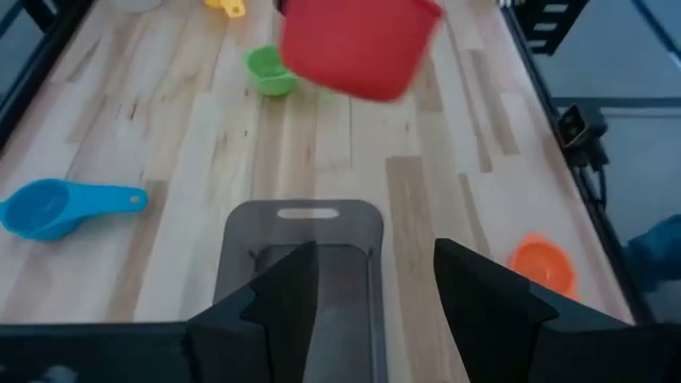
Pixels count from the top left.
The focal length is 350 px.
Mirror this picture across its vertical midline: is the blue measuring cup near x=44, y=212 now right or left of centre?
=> right
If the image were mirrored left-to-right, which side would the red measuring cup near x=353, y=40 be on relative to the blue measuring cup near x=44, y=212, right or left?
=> left
